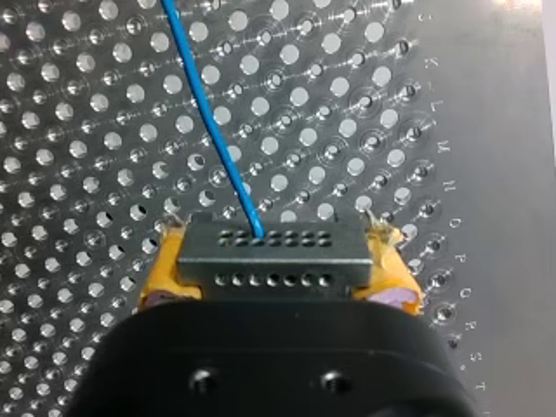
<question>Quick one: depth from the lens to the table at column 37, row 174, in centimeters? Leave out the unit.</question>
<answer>28.8</answer>
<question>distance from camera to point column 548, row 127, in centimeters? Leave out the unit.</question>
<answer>25.3</answer>
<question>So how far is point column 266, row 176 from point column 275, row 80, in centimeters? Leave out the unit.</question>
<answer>4.8</answer>
